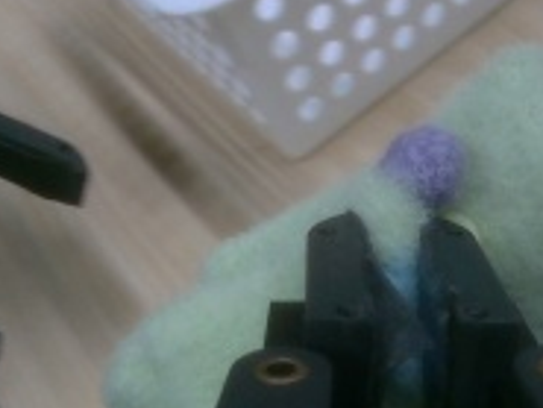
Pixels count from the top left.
distance from camera to the purple fuzzy pom-pom at 424,159 (cm)? Reply in plain English.
Its depth is about 10.0 centimetres.
How far does the camera sit from point 459,162 (cm)? Reply in plain English.
Depth: 10.3 centimetres.
Work out how far point 48,54 is from point 459,162. I need it in cm. Reply in plain English.
Best guess: 29.9 centimetres.
